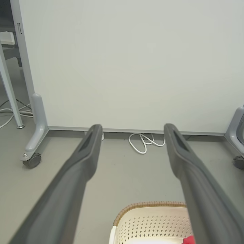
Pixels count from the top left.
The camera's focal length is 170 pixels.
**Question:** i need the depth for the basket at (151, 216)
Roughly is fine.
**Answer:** 44 cm

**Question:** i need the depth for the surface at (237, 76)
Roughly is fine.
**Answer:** 67 cm

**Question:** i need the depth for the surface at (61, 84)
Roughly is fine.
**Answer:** 70 cm

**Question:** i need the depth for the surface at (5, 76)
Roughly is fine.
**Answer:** 81 cm

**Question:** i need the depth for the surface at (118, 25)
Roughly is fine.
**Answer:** 58 cm

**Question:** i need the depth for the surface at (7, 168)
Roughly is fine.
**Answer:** 70 cm

